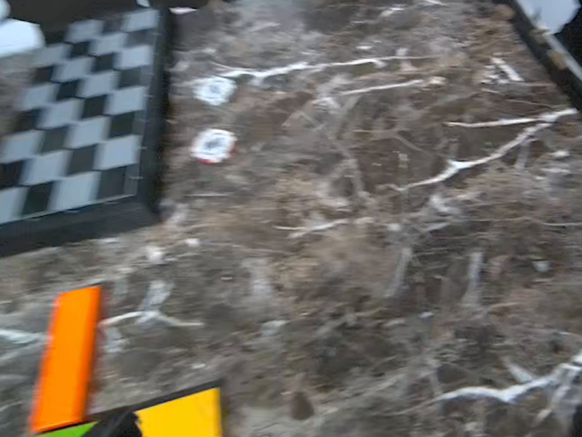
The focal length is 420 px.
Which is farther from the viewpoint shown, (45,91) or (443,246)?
(45,91)

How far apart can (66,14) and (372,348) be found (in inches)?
21.17

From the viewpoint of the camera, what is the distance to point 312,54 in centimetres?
44.3

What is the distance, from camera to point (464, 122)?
36.6cm

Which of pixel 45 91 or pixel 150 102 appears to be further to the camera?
pixel 45 91

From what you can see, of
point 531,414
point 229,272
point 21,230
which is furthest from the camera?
point 21,230

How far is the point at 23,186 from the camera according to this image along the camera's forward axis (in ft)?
1.230

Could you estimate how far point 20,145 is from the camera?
0.399 meters

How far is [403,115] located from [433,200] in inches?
3.62

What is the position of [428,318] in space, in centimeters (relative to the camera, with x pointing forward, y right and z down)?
(29.0, 9.8, 6.4)

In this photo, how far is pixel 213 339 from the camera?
314 mm

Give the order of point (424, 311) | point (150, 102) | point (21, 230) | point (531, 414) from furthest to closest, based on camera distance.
1. point (150, 102)
2. point (21, 230)
3. point (424, 311)
4. point (531, 414)

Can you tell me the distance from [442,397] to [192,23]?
17.77 inches

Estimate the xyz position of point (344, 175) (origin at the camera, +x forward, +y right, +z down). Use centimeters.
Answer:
(36.0, 4.9, -3.5)

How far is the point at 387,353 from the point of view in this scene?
0.937ft

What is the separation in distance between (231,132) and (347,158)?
0.381ft

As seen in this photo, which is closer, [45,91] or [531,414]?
[531,414]

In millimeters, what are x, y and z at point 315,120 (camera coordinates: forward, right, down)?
(396, 26, -88)

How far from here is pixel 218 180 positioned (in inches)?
15.00

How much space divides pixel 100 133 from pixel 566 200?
398mm

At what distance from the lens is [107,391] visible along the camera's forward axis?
31.1 cm

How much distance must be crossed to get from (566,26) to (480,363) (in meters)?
0.373

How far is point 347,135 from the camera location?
38.1 cm
